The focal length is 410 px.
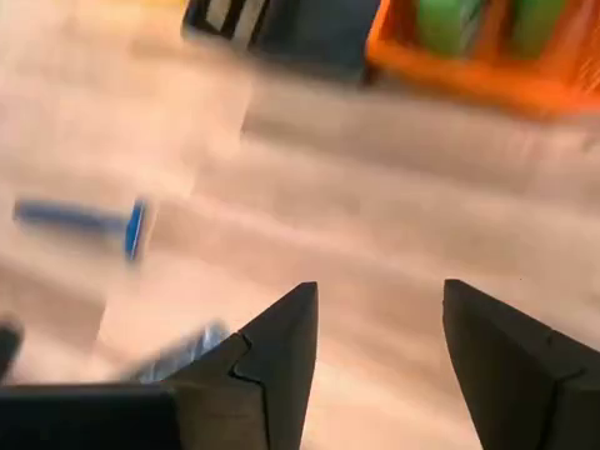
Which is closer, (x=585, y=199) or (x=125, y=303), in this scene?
(x=585, y=199)

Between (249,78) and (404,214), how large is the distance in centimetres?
14.3

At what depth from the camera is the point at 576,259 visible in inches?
7.96

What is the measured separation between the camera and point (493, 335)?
0.238 ft

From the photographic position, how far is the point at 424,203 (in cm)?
23.3

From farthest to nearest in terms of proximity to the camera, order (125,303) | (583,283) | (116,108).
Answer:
(116,108) > (125,303) > (583,283)

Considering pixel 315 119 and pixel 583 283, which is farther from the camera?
pixel 315 119

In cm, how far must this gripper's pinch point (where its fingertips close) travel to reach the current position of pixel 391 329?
13.5

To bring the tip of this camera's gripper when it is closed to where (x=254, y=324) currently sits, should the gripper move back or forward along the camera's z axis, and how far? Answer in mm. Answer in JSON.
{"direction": "back", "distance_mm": 28}

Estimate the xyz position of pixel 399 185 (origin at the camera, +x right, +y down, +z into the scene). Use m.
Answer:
(0.060, -0.024, 0.239)

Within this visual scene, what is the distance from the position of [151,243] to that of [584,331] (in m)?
0.275

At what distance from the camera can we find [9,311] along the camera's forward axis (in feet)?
1.085

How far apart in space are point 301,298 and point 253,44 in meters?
0.228

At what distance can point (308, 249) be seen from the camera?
25.4 centimetres

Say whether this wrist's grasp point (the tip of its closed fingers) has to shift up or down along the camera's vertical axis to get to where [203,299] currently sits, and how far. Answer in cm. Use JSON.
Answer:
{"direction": "down", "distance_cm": 3.1}

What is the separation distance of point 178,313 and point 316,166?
13.5cm

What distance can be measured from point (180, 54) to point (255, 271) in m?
0.170

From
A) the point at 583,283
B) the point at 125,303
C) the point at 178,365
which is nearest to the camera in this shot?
the point at 583,283

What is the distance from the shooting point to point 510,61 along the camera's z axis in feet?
0.716

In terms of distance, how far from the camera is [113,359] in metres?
0.294

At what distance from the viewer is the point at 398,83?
24.6cm

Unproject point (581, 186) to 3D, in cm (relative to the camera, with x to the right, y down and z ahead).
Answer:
(15.5, -2.1, 20.5)

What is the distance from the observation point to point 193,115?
0.967ft

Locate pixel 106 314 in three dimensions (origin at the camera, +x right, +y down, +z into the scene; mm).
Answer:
(-135, 63, 300)

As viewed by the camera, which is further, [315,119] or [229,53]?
[229,53]

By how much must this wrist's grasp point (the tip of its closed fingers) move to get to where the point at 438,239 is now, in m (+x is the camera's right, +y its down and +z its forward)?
(0.057, -0.010, 0.121)

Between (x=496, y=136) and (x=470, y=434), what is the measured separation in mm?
168
